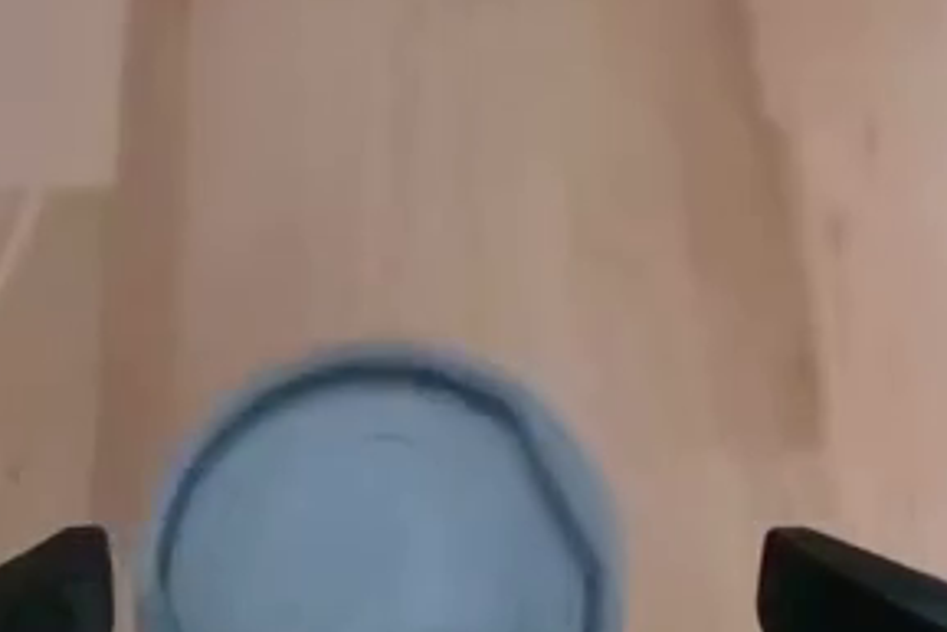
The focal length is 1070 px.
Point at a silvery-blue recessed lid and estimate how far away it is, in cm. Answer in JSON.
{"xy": [378, 610], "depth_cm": 13.9}
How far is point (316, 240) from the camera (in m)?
0.217
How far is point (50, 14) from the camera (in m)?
0.236
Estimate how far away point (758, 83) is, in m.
0.228
